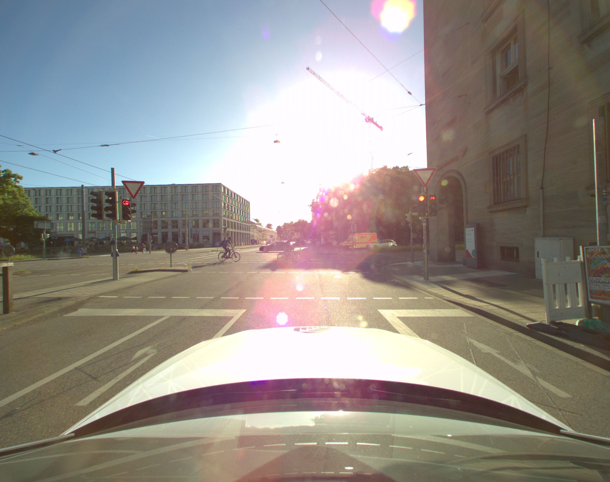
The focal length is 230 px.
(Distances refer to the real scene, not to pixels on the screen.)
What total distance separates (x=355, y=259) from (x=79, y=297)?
51.1 feet

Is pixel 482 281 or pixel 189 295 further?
pixel 482 281

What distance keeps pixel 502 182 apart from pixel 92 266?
946 inches

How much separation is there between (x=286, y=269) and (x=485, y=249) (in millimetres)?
9271

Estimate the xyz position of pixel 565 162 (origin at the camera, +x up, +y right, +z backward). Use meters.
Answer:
(2.21, 7.44, -6.62)

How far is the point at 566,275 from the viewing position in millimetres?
3690

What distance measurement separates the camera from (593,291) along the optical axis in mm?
3550

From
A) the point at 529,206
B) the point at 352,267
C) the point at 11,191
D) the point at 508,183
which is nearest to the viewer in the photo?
the point at 529,206

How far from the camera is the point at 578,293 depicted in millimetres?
3702

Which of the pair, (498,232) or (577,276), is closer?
(577,276)

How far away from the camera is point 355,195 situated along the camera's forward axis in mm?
44051

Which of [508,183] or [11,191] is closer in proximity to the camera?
[508,183]

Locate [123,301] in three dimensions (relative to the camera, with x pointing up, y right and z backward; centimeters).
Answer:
(-162, -497, -609)

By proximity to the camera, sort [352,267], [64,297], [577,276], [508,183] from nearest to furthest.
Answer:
1. [577,276]
2. [64,297]
3. [508,183]
4. [352,267]

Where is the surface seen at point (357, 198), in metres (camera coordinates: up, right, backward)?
(7.66, 9.08, -43.28)

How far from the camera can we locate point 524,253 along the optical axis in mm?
8002

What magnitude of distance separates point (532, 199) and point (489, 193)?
6.31 feet

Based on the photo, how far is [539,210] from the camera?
7446mm

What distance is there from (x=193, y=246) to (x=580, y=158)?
76317mm

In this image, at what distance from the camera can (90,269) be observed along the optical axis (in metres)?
14.2

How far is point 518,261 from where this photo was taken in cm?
826

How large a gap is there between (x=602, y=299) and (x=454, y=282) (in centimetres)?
422

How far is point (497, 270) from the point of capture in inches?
354
